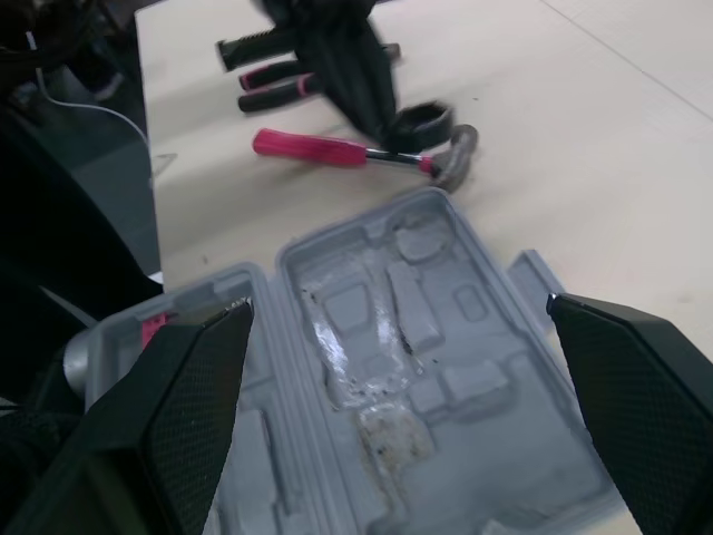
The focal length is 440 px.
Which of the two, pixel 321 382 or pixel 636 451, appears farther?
pixel 321 382

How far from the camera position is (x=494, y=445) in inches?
8.17

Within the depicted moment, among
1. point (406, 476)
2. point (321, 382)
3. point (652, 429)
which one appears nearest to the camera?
point (652, 429)

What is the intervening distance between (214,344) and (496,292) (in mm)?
196

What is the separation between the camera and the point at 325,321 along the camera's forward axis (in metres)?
0.263

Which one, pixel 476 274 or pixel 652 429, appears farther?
pixel 476 274

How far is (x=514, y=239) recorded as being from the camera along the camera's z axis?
27.7 centimetres

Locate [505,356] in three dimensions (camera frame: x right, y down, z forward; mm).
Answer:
(78, 46, 228)

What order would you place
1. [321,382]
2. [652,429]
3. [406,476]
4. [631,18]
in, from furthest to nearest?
[631,18] → [321,382] → [406,476] → [652,429]

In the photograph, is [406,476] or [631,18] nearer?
[406,476]

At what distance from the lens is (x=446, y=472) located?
0.674 feet

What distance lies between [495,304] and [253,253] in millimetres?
171

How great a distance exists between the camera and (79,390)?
0.340 metres

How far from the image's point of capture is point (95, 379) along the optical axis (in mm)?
258

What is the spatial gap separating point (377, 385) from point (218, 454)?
16.3 centimetres

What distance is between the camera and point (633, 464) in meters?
0.071

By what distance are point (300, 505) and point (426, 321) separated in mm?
113

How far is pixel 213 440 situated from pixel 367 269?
0.207m

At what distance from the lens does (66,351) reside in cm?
35.5

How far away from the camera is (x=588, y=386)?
84 millimetres

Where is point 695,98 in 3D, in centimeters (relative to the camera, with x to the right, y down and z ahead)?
(24.7, -12.3, 31.4)

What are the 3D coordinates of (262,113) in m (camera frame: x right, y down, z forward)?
(-0.088, -0.144, 0.405)

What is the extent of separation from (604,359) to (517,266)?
16.6cm
